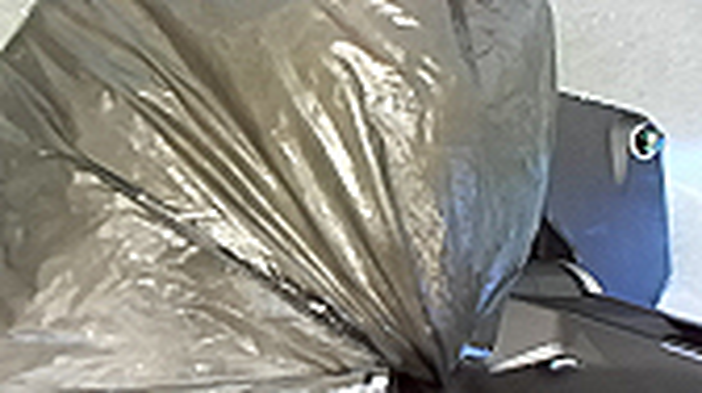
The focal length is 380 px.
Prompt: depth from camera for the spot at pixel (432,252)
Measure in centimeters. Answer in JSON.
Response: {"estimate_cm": 12.8}

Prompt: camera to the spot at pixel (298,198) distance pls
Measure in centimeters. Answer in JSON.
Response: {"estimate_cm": 13.0}

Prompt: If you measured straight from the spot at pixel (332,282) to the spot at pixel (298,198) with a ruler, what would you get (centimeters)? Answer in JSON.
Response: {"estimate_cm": 3.1}

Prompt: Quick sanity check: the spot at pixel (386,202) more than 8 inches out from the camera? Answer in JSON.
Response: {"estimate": false}

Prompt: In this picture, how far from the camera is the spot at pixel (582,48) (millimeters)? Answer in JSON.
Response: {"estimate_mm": 929}

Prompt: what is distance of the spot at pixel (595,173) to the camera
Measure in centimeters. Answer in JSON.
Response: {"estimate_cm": 55.4}

